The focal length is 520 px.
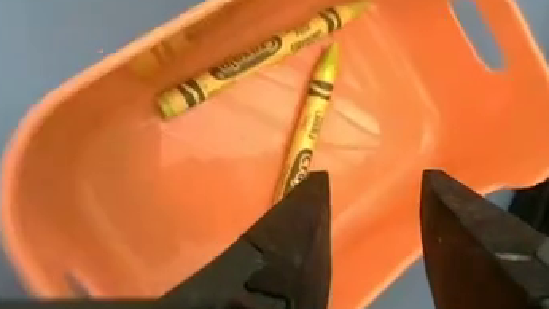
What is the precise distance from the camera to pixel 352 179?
0.675 feet

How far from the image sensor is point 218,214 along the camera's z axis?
0.189 m

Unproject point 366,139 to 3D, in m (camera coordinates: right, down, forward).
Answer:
(0.038, -0.006, 0.208)

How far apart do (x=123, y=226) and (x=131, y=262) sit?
1.2 cm

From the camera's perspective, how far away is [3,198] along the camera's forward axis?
11.4cm

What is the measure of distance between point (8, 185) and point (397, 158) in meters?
0.143

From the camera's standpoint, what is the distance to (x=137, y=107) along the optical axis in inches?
6.97

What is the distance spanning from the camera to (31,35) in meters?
0.171

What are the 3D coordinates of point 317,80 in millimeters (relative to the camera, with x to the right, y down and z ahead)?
(17, -28, 194)

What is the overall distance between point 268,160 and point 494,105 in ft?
0.288

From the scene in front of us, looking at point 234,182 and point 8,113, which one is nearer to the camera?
point 8,113

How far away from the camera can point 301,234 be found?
7.5 cm

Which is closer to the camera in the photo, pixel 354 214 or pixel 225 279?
pixel 225 279

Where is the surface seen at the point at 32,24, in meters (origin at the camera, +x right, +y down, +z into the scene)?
(-0.077, -0.042, 0.171)

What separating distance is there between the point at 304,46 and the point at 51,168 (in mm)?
96

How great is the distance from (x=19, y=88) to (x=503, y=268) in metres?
0.155

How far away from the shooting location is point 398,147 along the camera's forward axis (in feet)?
0.694

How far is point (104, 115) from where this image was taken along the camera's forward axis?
170 millimetres

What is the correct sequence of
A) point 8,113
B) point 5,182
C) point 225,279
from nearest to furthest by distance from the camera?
point 225,279
point 5,182
point 8,113

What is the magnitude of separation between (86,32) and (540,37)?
206 mm

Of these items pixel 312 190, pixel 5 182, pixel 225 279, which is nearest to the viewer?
pixel 225 279

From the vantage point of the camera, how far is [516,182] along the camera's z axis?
17.4cm

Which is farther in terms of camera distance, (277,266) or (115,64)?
(115,64)
